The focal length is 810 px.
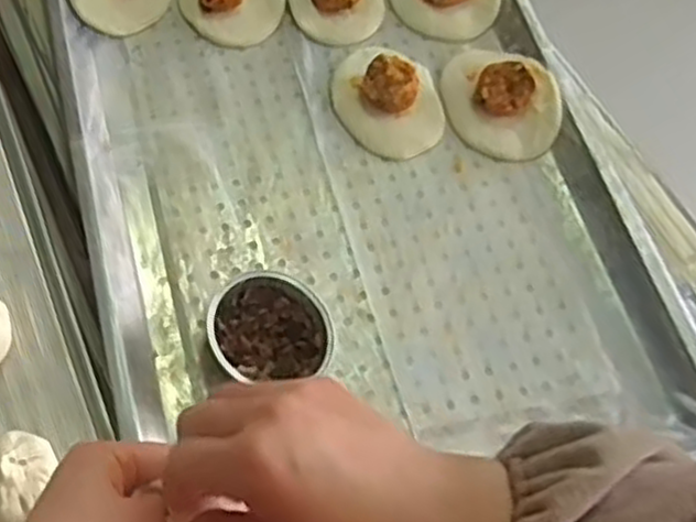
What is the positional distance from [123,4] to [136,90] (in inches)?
3.07

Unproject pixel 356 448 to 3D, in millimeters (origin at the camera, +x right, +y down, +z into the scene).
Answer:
(0, 74, 335)

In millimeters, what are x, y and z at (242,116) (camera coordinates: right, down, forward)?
(-83, -113, 628)

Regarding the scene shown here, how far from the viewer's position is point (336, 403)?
0.350 m

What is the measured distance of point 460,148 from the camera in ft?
2.176

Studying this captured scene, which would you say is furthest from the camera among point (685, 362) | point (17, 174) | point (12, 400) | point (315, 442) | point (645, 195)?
point (645, 195)

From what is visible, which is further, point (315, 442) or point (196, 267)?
point (196, 267)

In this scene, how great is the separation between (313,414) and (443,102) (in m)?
0.389

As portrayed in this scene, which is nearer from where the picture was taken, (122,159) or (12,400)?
(12,400)

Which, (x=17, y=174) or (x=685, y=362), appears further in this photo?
(x=685, y=362)

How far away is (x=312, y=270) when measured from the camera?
59.9 centimetres

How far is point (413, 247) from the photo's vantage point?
24.55 inches

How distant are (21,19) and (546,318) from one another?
1.522ft

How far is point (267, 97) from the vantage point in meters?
0.640

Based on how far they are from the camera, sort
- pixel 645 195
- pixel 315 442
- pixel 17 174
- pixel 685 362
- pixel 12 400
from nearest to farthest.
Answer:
pixel 315 442 < pixel 12 400 < pixel 17 174 < pixel 685 362 < pixel 645 195

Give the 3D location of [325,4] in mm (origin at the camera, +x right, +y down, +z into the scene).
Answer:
(-21, -210, 669)

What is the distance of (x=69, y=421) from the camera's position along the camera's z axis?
503 millimetres

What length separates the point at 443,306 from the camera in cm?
61.3

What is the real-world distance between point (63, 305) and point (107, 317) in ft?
0.119

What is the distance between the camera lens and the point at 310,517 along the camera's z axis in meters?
0.321

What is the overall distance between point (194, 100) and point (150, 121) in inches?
1.61

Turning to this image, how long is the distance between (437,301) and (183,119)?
23.0 centimetres

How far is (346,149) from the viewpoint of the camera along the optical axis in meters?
0.638
